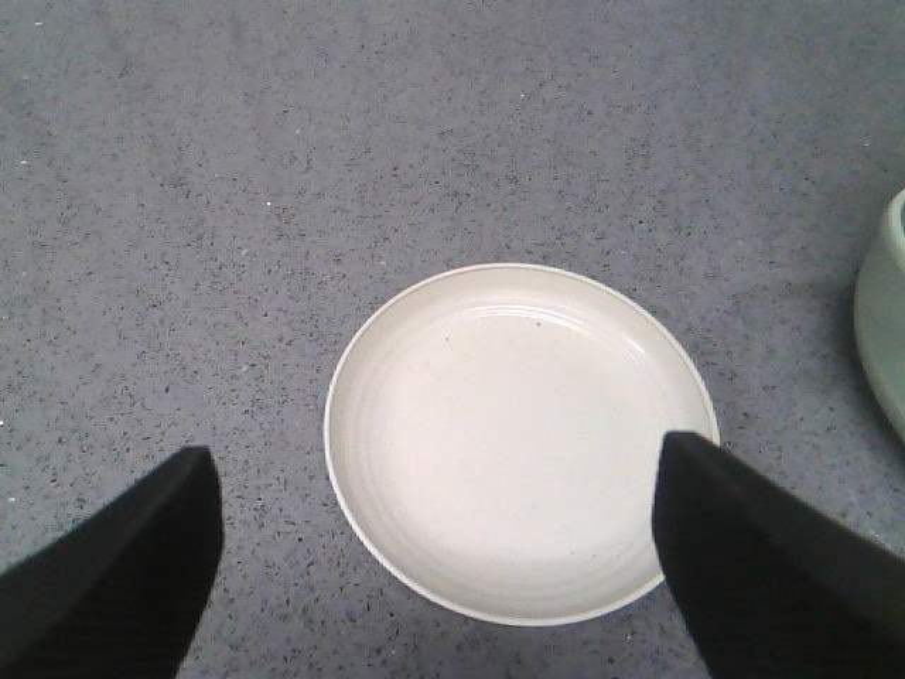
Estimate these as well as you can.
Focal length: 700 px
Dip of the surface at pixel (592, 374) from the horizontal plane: 3°
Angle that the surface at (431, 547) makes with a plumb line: 69°
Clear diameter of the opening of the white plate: 18.4 centimetres
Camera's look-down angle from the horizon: 56°
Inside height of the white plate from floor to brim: 1.8 centimetres
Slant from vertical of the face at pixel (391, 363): 67°
